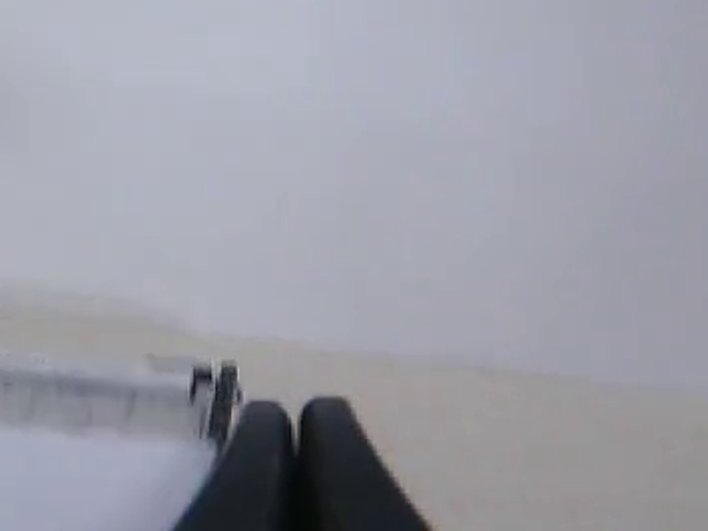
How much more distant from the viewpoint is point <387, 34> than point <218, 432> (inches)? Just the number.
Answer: 4.5
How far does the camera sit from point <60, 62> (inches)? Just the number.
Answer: 25.5
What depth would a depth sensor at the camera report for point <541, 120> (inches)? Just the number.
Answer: 26.3
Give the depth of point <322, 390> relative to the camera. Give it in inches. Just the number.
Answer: 26.4
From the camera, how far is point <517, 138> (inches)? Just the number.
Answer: 26.5
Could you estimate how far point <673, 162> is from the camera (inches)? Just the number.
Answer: 26.8
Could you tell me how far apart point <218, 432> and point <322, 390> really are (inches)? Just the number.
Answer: 6.0
